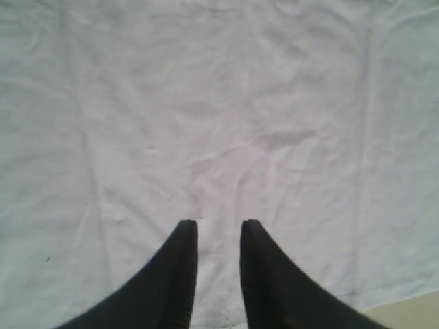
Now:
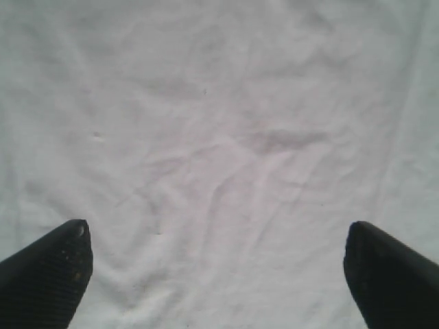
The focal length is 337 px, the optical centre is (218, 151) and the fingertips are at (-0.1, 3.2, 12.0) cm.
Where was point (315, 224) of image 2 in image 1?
[316, 200]
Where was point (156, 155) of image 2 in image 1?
[193, 159]
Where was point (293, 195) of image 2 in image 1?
[296, 179]
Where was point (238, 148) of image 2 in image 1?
[251, 148]
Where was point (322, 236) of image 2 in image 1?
[322, 209]
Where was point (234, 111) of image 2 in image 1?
[245, 121]
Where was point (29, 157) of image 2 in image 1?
[105, 169]
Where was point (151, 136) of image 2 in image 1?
[188, 145]
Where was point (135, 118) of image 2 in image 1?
[176, 134]
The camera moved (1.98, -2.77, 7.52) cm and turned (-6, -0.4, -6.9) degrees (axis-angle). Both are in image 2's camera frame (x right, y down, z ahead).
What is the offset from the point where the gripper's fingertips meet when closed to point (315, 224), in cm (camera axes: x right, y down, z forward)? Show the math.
In image 1: (316, 200)
Lens distortion: small
Corrected for the turn = (316, 200) rotated by (6, 0.4, 6.9) degrees = (313, 176)
Shift in y = 176 − 224 = -48 px
Pixels from centre = 176 − 151 = 25 px
Depth = (focal length × move down − pixels from centre × move ahead) / shift = (337 × (-2.77) − 25 × 7.52) / (-48) = (-933.49 − 188) / (-48) = -1121.49 / (-48) = 23.4 cm
Right of the camera = (x − centre x) × depth / focal length = (315 − 218) × 23.4 / 337 = 6.7 cm
Down from the camera = (y − centre y) × depth / focal length = (224 − 151) × 23.4 / 337 = 5.1 cm
From the fingertips = (right, down, depth) − fingertips = (6.7, 5.1, 23.4) − (-0.1, 3.2, 12.0) = (6.8, 1.9, 11.4) cm
Is that point where the fingertips would close? no
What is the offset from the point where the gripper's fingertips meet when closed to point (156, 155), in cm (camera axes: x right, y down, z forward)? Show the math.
In image 1: (193, 159)
Lens distortion: small
Corrected for the turn = (193, 159) rotated by (6, 0.4, 6.9) degrees = (197, 121)
Shift in x = 197 − 156 = 41 px
Pixels from centre = 197 − 218 = -21 px
Depth = (focal length × move right − pixels from centre × move ahead) / shift = (337 × 1.98 − (-21) × 7.52) / 41 = (667.26 − (-157.92)) / 41 = 825.18 / 41 = 20.1 cm
Right of the camera = (x − centre x) × depth / focal length = (156 − 218) × 20.1 / 337 = -3.7 cm
Down from the camera = (y − centre y) × depth / focal length = (155 − 151) × 20.1 / 337 = 0.2 cm
From the fingertips = (right, down, depth) − fingertips = (-3.7, 0.2, 20.1) − (-0.1, 3.2, 12.0) = (-3.6, -3.0, 8.1) cm
Is that point where the fingertips would close? no
